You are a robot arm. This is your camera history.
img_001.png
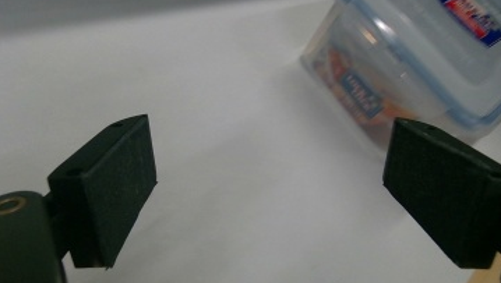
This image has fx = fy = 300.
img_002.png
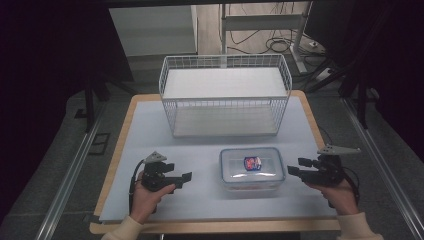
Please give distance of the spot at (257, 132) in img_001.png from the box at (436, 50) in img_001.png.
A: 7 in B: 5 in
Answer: B: 5 in
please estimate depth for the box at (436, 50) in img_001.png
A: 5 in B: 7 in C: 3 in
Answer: B: 7 in
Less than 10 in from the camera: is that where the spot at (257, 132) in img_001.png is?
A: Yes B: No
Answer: A: Yes
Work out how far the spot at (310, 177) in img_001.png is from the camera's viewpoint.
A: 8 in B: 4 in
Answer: A: 8 in
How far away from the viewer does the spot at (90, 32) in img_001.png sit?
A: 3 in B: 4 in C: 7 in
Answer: C: 7 in
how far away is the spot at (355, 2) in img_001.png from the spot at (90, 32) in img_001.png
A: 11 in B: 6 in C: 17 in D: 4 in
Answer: B: 6 in
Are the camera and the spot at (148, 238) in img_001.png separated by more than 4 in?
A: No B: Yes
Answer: B: Yes
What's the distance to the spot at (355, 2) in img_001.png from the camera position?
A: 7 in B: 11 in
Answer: A: 7 in
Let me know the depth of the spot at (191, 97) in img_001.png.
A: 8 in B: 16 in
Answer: A: 8 in
